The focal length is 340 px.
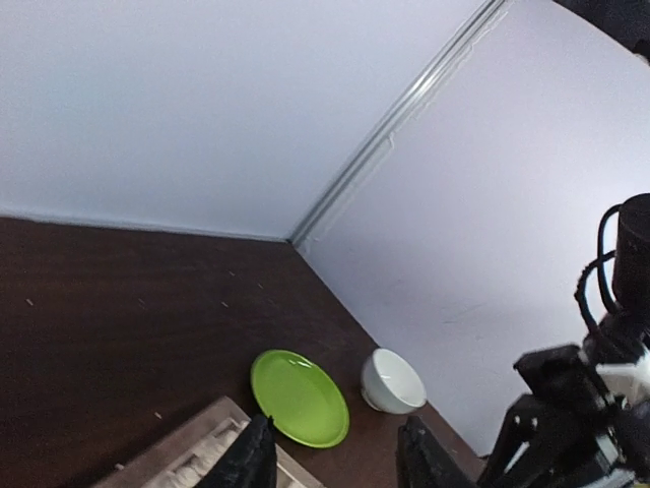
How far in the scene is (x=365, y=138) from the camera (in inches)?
31.29

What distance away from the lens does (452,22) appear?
66.8 cm

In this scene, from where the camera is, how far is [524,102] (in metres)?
0.641

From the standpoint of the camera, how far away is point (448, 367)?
2.332 feet

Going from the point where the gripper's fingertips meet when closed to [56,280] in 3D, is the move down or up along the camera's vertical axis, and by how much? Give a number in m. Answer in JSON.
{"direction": "up", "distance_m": 0.023}

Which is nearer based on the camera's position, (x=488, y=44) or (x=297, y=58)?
(x=297, y=58)

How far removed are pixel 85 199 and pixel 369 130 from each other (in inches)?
24.71

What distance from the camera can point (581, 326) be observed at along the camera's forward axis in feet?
1.898

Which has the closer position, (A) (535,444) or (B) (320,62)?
(A) (535,444)

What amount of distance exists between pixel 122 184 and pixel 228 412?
0.355 m

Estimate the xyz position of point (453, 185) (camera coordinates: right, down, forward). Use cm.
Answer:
(26.6, -15.2, 72.3)

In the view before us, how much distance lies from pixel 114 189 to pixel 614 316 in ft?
1.936

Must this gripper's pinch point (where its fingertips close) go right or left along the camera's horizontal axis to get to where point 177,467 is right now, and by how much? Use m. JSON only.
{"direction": "left", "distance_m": 0.134}

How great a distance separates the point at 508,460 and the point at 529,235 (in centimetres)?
59.1

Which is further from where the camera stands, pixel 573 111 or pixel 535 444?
pixel 573 111

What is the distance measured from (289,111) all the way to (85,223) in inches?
15.39

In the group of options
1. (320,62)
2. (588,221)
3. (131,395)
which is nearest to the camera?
(131,395)

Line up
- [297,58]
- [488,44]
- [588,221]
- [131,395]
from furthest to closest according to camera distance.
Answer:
[488,44] > [588,221] > [297,58] > [131,395]

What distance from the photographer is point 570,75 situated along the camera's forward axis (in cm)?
58.4

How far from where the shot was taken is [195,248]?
549 millimetres

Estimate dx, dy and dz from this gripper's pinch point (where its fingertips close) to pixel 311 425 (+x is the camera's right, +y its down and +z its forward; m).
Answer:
(-0.031, 0.166, 0.307)

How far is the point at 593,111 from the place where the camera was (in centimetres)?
56.3

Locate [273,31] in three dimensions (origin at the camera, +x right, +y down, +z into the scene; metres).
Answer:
(-0.089, -0.328, 0.427)

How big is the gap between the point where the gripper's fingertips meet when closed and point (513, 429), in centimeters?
14.9

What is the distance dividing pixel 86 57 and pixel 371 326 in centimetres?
75.6

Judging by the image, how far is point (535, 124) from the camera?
0.631 meters

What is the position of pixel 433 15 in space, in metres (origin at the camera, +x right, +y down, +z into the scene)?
(0.218, -0.524, 0.609)
